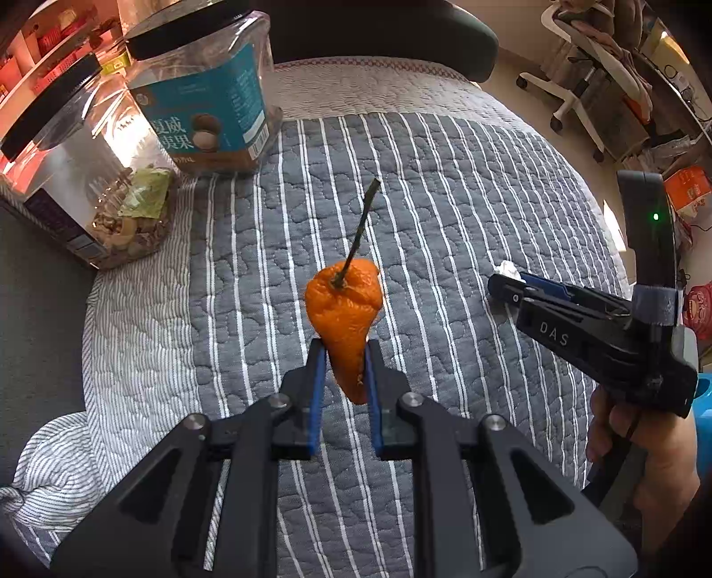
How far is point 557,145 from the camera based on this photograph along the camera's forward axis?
2.449 ft

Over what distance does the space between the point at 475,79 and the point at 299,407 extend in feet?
1.764

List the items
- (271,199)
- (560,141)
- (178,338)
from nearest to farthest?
(178,338) < (271,199) < (560,141)

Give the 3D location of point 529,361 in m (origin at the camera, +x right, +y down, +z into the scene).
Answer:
(0.160, 0.071, 0.188)

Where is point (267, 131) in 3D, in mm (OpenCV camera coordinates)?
(-66, -127, 204)

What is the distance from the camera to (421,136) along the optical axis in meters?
0.245

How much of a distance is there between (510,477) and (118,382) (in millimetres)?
247

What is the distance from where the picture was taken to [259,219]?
20.6 cm

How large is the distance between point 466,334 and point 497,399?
0.061 metres

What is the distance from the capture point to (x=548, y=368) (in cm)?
18.7

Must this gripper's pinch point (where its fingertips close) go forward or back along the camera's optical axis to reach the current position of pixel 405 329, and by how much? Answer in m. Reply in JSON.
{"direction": "forward", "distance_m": 0.060}

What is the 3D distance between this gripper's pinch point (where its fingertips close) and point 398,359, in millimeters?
69

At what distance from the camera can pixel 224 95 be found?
0.134 meters

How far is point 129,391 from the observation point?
0.151 meters

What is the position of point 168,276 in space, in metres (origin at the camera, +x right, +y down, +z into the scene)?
(-0.138, -0.002, 0.185)

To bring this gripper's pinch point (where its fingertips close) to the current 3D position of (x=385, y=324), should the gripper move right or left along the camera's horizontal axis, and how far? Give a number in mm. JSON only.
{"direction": "right", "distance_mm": 30}

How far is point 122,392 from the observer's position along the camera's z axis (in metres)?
0.150

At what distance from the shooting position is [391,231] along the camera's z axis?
0.214m

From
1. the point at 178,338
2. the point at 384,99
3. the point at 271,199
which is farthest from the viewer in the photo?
the point at 384,99

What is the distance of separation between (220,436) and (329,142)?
0.809 feet

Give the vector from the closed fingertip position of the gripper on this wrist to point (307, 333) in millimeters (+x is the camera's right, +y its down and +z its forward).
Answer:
(-25, 2, 53)

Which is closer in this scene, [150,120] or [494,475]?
[494,475]

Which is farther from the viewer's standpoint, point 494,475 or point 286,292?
point 286,292

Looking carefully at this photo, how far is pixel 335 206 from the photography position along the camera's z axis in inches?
8.47

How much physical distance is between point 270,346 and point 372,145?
198mm

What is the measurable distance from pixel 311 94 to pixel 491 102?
257 mm

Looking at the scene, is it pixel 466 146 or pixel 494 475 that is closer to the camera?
pixel 494 475
